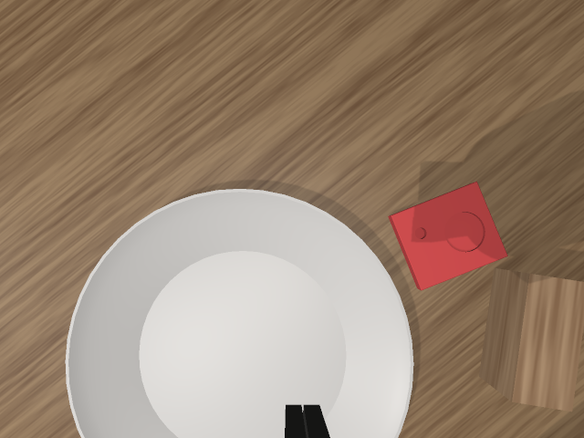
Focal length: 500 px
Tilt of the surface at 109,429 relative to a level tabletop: 29°
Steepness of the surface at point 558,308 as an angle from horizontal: 0°
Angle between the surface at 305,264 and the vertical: 65°
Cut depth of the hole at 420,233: 0.7 centimetres
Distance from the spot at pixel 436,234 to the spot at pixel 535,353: 9.9 centimetres
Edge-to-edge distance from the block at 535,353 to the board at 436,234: 0.7 centimetres
